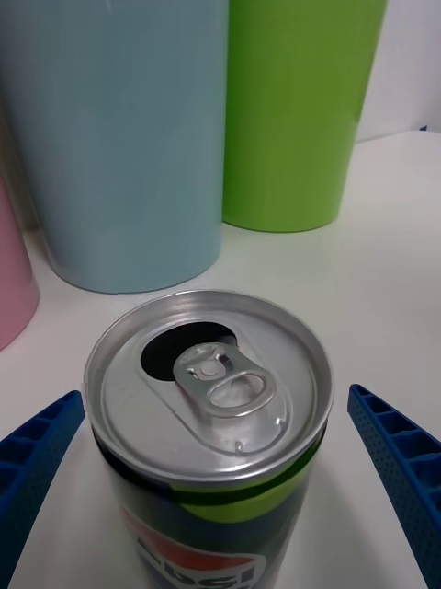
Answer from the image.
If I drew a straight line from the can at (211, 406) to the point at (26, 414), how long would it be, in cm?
The distance is about 15.8cm.
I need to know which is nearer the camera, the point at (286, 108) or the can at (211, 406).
The can at (211, 406) is in front.
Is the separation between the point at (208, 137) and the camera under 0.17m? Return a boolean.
False
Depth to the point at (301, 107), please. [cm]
Around 28.5cm.
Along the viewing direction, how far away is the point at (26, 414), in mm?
It's about 187mm away.
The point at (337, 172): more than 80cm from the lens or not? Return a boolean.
False
